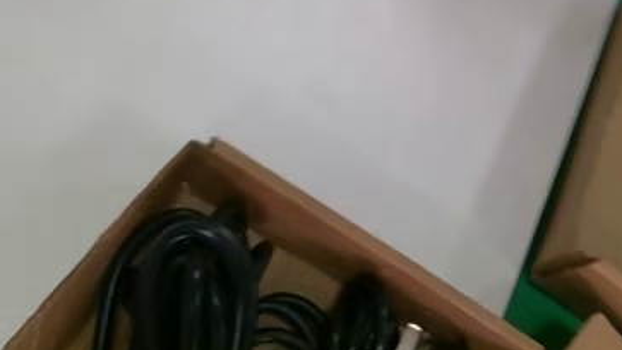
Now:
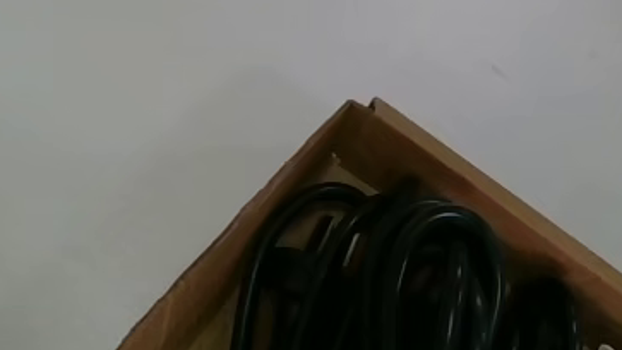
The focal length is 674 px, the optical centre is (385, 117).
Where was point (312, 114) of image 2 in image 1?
[164, 149]
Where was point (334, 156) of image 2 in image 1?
[184, 184]
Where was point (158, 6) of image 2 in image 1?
[15, 60]
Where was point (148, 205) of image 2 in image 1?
[15, 240]
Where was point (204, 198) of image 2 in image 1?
[68, 230]
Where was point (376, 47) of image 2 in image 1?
[219, 87]
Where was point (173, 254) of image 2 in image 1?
[42, 282]
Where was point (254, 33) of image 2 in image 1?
[108, 80]
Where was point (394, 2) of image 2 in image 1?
[235, 47]
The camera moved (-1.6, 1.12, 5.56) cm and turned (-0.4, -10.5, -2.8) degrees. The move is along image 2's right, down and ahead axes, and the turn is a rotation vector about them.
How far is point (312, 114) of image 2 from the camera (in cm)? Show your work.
Match in image 1: (164, 149)
Lens distortion: small
Without the rotation = (164, 149) rotated by (0.4, 10.5, 2.8) degrees = (293, 136)
Shift in y = 136 - 114 = 22 px
Pixels from centre = 136 - 117 = 19 px
Depth = (focal length * move down - pixels from centre * move ahead) / shift = (674 * 1.12 - 19 * 5.56) / 22 = (754.88 - 105.64) / 22 = 649.24 / 22 = 29.5 cm
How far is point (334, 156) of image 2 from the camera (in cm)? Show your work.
Match in image 1: (184, 184)
Lens distortion: small
Without the rotation = (184, 184) rotated by (0.4, 10.5, 2.8) degrees = (310, 170)
Shift in x = 310 - 334 = -24 px
Pixels from centre = 310 - 385 = -75 px
Depth = (focal length * move right - pixels from centre * move ahead) / shift = (674 * (-1.6) - (-75) * 5.56) / (-24) = (-1078.4 - (-417)) / (-24) = -661.4 / (-24) = 27.6 cm
